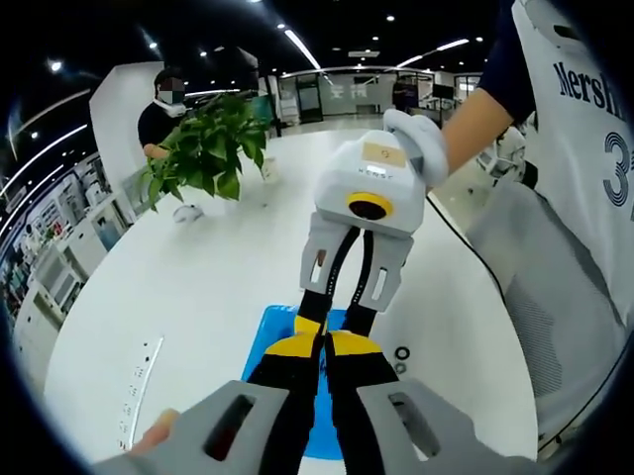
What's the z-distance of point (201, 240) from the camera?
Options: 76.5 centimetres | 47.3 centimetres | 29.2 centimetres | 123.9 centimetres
47.3 centimetres
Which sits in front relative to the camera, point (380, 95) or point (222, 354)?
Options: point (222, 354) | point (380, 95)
point (222, 354)
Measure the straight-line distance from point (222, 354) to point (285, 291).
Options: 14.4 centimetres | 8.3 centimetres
14.4 centimetres
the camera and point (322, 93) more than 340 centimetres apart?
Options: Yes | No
Yes
